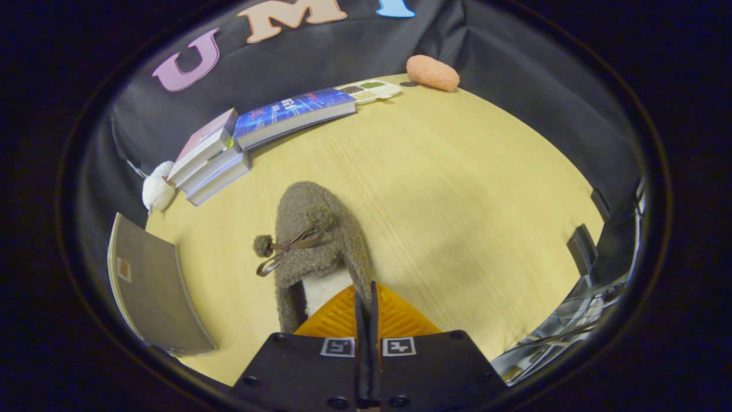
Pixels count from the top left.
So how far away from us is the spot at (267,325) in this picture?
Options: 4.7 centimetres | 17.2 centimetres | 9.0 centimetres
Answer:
17.2 centimetres
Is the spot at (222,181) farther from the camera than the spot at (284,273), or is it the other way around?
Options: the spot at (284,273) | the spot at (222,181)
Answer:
the spot at (222,181)
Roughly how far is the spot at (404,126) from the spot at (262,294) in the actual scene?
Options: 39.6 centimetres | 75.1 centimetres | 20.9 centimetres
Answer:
39.6 centimetres
